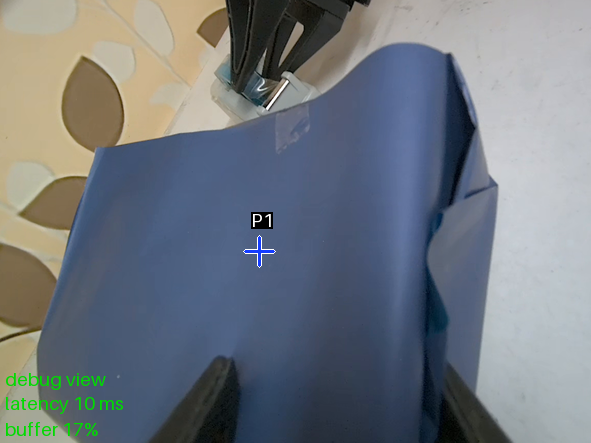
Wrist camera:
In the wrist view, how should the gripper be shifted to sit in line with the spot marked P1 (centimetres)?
left by 2.6; up by 1.5
